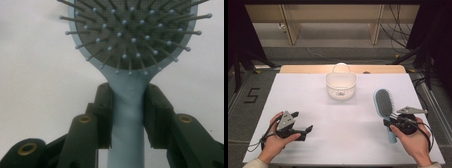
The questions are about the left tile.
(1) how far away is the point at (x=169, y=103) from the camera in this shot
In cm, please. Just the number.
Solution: 7.6
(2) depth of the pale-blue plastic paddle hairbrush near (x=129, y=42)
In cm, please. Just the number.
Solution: 8.0
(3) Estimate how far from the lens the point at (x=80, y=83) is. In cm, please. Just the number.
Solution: 23.0
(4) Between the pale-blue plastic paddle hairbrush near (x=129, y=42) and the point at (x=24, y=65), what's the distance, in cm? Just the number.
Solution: 24.6
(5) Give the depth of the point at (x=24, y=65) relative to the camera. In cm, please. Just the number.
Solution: 26.6
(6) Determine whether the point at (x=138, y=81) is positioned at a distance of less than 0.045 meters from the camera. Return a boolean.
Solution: false
